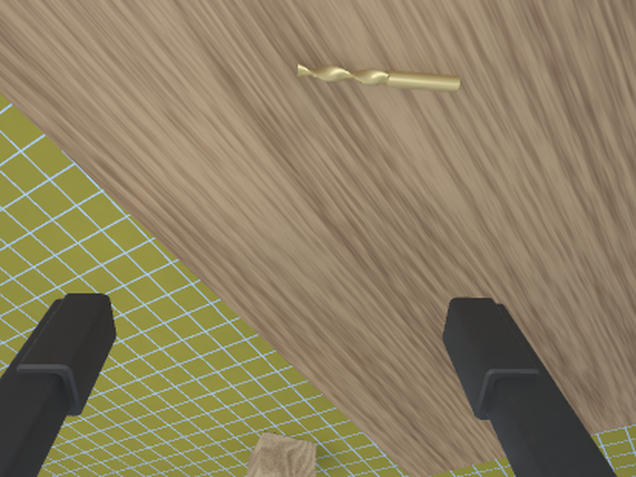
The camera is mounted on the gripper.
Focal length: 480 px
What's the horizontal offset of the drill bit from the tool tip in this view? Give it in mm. 40 mm to the right.
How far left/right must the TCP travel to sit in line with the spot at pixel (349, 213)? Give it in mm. 32 mm to the right.
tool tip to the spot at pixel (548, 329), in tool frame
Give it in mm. 148 mm to the right / 109 mm down / 126 mm forward.
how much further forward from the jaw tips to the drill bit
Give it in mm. 104 mm.
